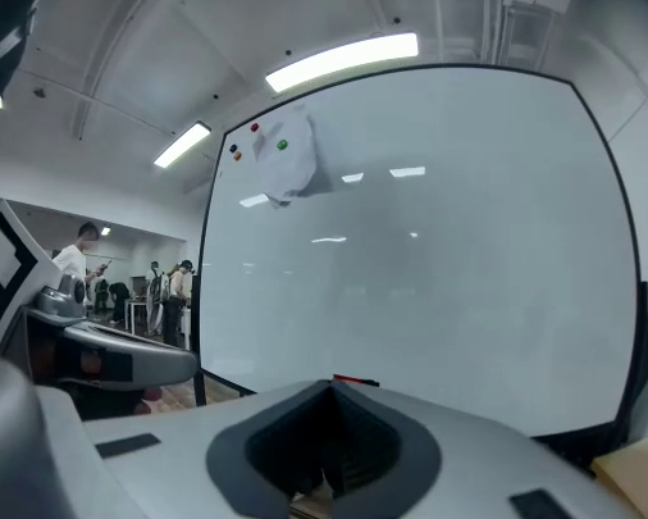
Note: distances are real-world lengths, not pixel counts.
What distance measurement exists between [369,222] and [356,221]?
0.026m

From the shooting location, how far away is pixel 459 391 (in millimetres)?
248

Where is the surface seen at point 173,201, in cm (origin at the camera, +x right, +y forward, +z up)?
(-278.6, 309.3, 114.1)

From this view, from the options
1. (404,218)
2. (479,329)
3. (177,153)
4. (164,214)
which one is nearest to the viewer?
(479,329)

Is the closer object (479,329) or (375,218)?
(479,329)

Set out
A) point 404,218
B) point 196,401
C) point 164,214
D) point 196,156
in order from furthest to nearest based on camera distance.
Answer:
point 164,214 → point 196,156 → point 196,401 → point 404,218

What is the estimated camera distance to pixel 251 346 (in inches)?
17.65

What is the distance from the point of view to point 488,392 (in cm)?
22.4

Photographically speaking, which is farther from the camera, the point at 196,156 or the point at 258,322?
the point at 196,156

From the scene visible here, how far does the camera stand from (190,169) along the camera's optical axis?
2.856 meters

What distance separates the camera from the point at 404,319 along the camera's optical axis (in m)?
0.317

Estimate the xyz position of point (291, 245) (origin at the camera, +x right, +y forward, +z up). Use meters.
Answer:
(-0.075, 0.444, 0.033)

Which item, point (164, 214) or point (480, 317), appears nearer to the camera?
point (480, 317)

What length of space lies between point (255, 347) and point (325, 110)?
0.658 meters

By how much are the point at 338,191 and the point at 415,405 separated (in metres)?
0.410

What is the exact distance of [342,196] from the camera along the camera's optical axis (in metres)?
0.409

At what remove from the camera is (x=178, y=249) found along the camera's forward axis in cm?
370.1

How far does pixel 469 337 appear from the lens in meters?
0.263

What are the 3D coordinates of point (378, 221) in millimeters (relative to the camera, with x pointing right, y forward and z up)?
(105, 368, 76)

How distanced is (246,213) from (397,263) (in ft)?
1.385

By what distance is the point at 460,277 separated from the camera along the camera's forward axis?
0.947ft

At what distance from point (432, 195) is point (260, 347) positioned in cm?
50.7

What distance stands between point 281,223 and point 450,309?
40.4 cm
